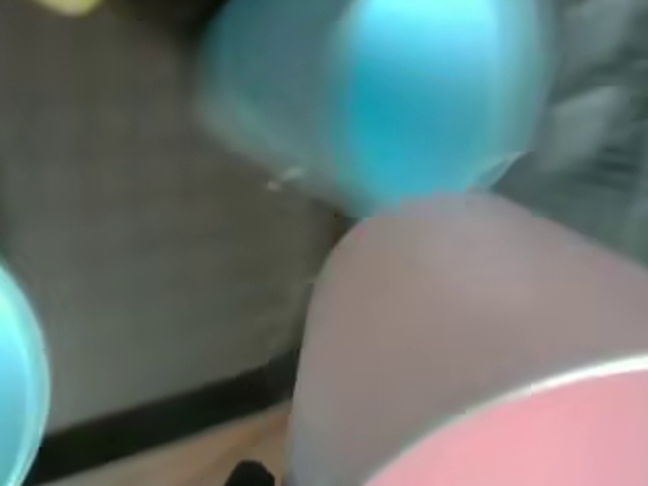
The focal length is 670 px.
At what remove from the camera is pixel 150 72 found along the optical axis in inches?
8.83

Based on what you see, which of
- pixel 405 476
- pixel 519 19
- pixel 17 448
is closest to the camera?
pixel 405 476

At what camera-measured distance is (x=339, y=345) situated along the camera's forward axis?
0.100 metres

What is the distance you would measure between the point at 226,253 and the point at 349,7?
0.418 ft

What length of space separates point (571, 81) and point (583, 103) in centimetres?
1.1

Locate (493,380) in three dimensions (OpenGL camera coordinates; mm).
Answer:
(17, -14, -69)

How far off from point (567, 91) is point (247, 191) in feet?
0.468

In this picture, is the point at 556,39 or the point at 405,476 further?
the point at 556,39

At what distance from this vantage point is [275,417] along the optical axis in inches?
12.46

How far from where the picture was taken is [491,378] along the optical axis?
70 mm

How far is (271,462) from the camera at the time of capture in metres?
0.326

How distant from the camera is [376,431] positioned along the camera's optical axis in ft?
0.238

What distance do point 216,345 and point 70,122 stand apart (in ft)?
0.366

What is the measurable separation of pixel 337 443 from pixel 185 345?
199 millimetres

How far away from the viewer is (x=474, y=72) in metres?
0.213

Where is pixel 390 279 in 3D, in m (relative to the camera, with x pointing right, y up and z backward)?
(0.010, -0.006, -0.107)

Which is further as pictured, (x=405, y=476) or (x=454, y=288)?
(x=405, y=476)

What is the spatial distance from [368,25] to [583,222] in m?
0.130

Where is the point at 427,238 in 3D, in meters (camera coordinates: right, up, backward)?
(0.018, 0.001, -0.117)

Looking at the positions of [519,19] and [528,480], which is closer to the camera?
[528,480]

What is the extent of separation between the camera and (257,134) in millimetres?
214

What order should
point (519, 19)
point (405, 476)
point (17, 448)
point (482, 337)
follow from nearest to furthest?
point (482, 337) < point (405, 476) < point (17, 448) < point (519, 19)

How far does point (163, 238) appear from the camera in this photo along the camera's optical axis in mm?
245
